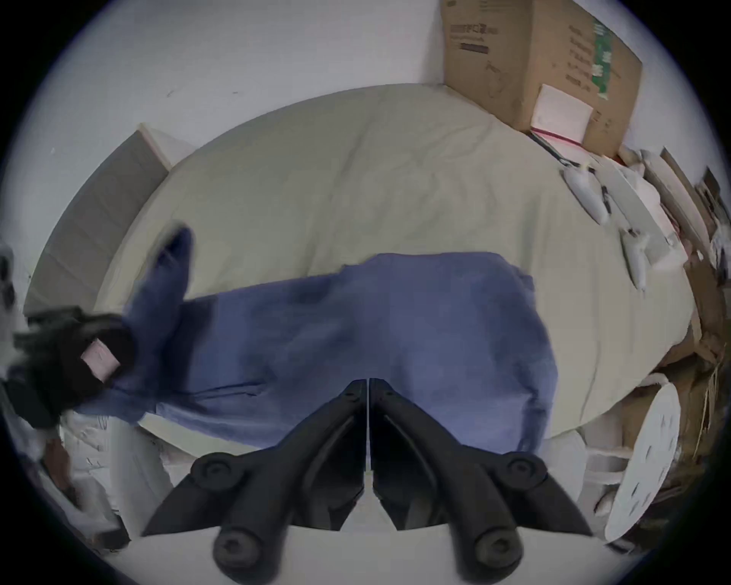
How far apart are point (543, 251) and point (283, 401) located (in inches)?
12.55

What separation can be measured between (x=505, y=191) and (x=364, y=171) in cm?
21.5

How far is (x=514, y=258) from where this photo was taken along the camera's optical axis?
0.202 metres

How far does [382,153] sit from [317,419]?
0.386 m

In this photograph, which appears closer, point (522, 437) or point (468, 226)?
point (522, 437)

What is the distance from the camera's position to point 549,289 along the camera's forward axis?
17.9 centimetres

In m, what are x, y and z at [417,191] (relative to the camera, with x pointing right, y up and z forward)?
(0.070, 0.138, 0.266)

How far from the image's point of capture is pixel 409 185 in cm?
27.4

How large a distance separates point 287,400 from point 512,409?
0.187 metres

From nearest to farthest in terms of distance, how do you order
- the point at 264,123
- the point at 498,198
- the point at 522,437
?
the point at 522,437 → the point at 498,198 → the point at 264,123

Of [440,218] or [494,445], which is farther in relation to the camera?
[440,218]

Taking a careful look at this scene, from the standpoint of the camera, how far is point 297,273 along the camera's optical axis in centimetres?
23.3

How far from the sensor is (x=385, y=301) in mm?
170

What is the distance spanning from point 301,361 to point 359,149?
0.367 meters

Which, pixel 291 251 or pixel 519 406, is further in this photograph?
pixel 291 251

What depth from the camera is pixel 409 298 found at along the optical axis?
0.549 feet

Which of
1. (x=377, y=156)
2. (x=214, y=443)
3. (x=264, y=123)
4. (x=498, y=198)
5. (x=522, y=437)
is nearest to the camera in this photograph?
(x=522, y=437)

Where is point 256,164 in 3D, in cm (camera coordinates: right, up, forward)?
(-24.6, 29.1, 39.3)

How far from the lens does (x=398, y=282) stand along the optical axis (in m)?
0.172

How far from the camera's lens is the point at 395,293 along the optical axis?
0.170m

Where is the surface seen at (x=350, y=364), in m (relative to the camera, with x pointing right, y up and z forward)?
(-0.012, -0.055, 0.161)

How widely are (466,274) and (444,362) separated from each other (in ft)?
0.248

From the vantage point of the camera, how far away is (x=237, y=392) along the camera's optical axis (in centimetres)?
16.6
